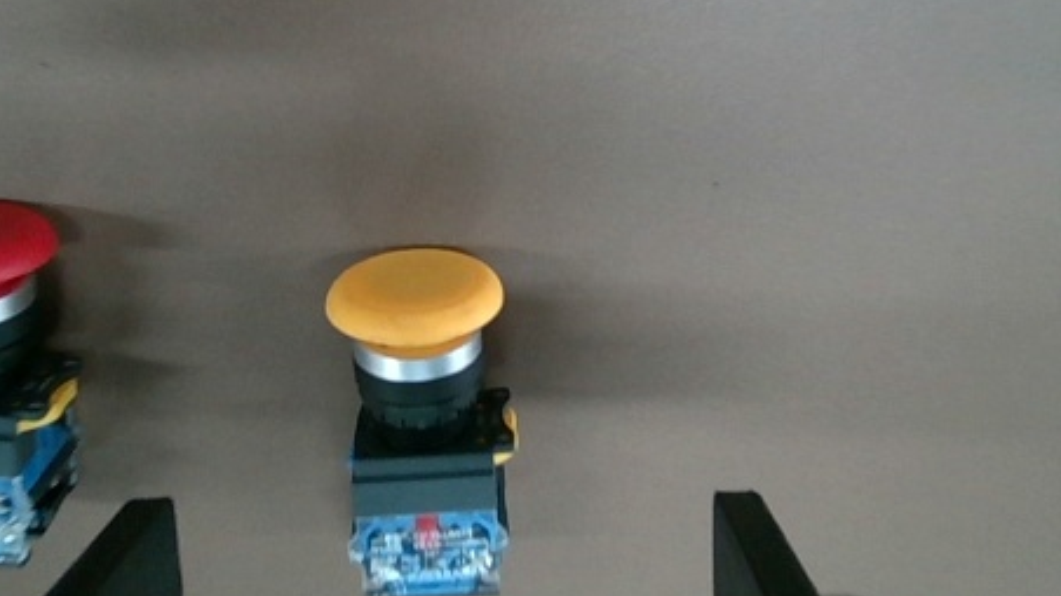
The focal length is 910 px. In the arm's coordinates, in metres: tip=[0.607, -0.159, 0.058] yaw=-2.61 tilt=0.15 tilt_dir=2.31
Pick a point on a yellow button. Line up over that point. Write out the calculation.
Yellow button: pixel (409, 303)
Going straight down, the gripper lands at: (450, 396)
Gap right in the image ≈ -0.008 m
Gap up in the image ≈ 0.022 m
Image right, in the arm's axes = (cos(yaw), sin(yaw)) = (cos(-2.61), sin(-2.61)) = (-0.862, -0.507)
Image up, in the arm's axes = (-sin(yaw), cos(yaw)) = (0.507, -0.862)
Move = gap right × image right + gap up × image up = -0.008 × (-0.862, -0.507) + 0.022 × (0.507, -0.862) = (0.018, -0.015) m
Goal = tip + move = (0.607, -0.159) + (0.018, -0.015) = (0.625, -0.174) m
Length of the move = √(0.018² + (-0.015)²) = 0.023 m
Lined up to begin with (within 0.02 m)? 0.023 ≥ 0.02, so no
